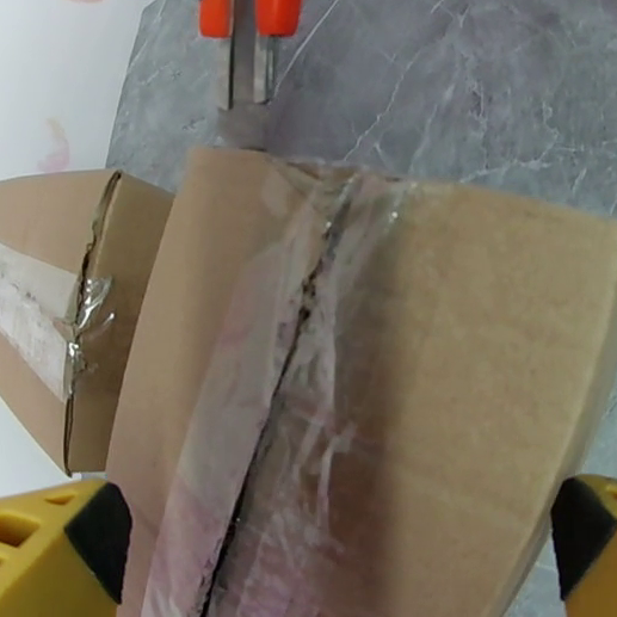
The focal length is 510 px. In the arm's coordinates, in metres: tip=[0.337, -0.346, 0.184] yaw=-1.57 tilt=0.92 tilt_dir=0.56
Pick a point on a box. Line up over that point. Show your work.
Box: at (68, 240)
Where the gripper would land: (380, 504)
Gap right in the image ≈ -0.156 m
Gap up in the image ≈ 0.086 m
Image right, in the arm's axes = (cos(yaw), sin(yaw)) = (cos(-1.57), sin(-1.57)) = (0.001, -1.000)
Image up, in the arm's axes = (-sin(yaw), cos(yaw)) = (1.000, 0.001)
Move = gap right × image right + gap up × image up = -0.156 × (0.001, -1.000) + 0.086 × (1.000, 0.001) = (0.086, 0.156) m
New position = tip + move = (0.337, -0.346) + (0.086, 0.156) = (0.423, -0.190) m
Distance to move = √(0.086² + 0.156²) = 0.178 m
Lined up already (within 0.02 m)? 0.178 ≥ 0.02, so no
